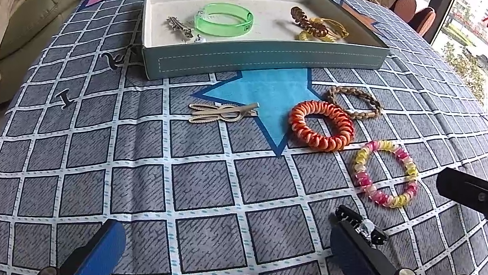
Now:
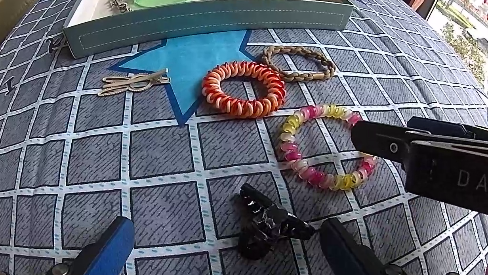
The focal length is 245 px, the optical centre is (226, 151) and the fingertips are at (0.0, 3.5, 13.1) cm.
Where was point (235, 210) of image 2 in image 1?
[331, 226]
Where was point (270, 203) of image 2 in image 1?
[361, 219]
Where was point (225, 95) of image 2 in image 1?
[312, 131]
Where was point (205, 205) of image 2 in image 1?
[311, 224]
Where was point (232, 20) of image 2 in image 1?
[296, 59]
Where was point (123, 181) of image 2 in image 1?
[238, 206]
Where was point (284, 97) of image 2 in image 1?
[353, 134]
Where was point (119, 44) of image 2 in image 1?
[196, 71]
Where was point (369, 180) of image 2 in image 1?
[413, 199]
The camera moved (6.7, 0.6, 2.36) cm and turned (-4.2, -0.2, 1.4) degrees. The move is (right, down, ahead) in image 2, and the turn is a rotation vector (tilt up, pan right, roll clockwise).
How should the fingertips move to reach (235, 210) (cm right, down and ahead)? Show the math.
Same point in image 1: (331, 226)
Lens distortion: too large to triangulate
Depth by eye ≈ 12.5 cm
Right of the camera = (x − centre x) × depth ÷ focal length = (235 − 226) × 12.5 ÷ 245 = 0.5 cm
Down from the camera = (y − centre y) × depth ÷ focal length = (210 − 151) × 12.5 ÷ 245 = 3.0 cm
Offset = (right, down, depth) − fingertips = (0.5, 3.0, 12.5) − (0.0, 3.5, 13.1) = (0.5, -0.5, -0.6) cm
Between the fingers? yes
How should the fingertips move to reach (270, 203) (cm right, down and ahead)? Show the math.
Same point in image 1: (361, 219)
Lens distortion: too large to triangulate
Depth by eye ≈ 11.5 cm
Right of the camera = (x − centre x) × depth ÷ focal length = (270 − 226) × 11.5 ÷ 245 = 2.1 cm
Down from the camera = (y − centre y) × depth ÷ focal length = (203 − 151) × 11.5 ÷ 245 = 2.4 cm
Offset = (right, down, depth) − fingertips = (2.1, 2.4, 11.5) − (0.0, 3.5, 13.1) = (2.1, -1.1, -1.6) cm
Between the fingers? maybe
